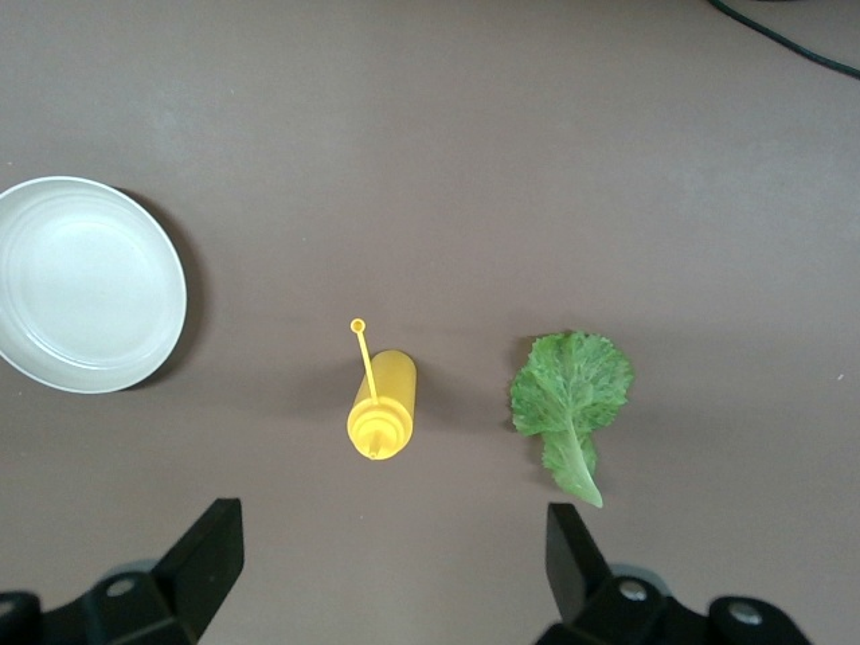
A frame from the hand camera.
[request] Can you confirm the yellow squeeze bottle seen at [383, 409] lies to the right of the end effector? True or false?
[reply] False
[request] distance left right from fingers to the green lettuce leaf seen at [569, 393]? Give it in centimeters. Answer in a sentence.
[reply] Lining my fingers up with the green lettuce leaf seen at [569, 393] takes a sideways move of 14.4 cm to the right.
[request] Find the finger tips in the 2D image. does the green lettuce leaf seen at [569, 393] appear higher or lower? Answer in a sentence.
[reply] The green lettuce leaf seen at [569, 393] is higher in the 2D image.
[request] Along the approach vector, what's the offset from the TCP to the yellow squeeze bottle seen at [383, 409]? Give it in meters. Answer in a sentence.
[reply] Moving straight along its axis, the tool tip reaches the level of the yellow squeeze bottle seen at [383, 409] after 0.208 m.
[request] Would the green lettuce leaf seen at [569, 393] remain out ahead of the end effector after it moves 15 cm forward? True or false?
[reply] True
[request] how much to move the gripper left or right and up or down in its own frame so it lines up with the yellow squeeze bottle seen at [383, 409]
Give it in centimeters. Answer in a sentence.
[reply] Move the gripper 2.3 cm to the left and 2.5 cm down.
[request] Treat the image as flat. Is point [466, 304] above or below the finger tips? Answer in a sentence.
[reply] In the image, point [466, 304] is above the finger tips.
